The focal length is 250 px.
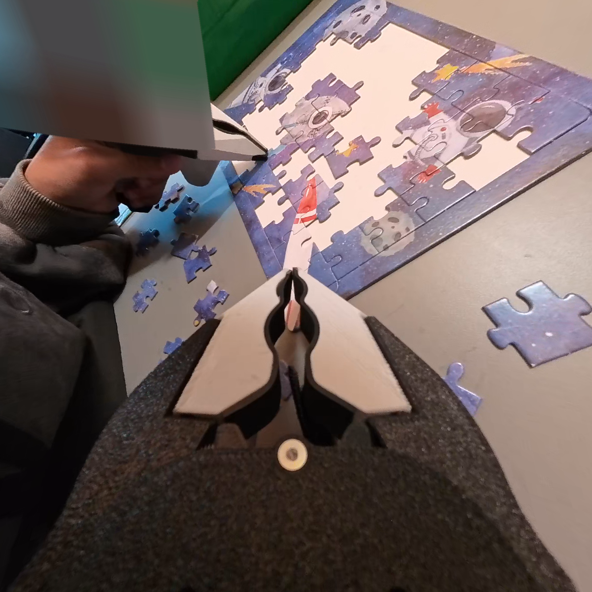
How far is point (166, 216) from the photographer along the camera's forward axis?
29.4 cm

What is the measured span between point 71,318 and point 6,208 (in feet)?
0.381

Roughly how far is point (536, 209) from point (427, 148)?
0.247ft

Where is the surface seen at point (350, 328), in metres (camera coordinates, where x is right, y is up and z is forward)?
(0.020, -0.012, 0.090)

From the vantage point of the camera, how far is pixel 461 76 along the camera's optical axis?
170mm

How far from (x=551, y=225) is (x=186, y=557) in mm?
181

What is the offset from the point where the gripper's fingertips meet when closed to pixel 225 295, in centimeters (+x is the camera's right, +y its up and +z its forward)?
(-5.8, -1.5, 5.6)

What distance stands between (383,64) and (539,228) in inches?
7.45

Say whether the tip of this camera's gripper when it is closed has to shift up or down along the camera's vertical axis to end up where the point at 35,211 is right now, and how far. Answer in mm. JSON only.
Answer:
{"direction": "up", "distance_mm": 59}

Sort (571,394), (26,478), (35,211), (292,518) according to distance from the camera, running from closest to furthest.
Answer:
1. (292,518)
2. (571,394)
3. (26,478)
4. (35,211)

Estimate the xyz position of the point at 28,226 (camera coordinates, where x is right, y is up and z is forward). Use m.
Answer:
(-0.243, 0.063, 0.226)

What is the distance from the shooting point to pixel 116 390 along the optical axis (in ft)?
0.739

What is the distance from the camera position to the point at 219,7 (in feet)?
0.865

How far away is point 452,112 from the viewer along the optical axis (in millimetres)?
165

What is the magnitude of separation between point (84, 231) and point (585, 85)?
398 millimetres

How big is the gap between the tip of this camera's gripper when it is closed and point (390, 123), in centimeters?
14.1

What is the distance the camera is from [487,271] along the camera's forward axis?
0.421 ft

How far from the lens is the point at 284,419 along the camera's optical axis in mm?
152

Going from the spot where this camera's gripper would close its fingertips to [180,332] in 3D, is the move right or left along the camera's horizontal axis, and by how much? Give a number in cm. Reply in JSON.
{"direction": "left", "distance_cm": 10.1}

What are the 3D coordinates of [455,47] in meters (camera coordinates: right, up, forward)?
(0.116, 0.181, 0.180)

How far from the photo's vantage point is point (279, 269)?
0.629ft

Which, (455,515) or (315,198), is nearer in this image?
(455,515)

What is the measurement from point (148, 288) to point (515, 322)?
0.299 metres

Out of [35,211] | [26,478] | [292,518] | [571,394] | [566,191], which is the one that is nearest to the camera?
[292,518]

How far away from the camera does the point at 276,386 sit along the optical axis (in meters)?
0.072

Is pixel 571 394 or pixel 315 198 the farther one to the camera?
pixel 315 198

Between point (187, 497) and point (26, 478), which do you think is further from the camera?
point (26, 478)
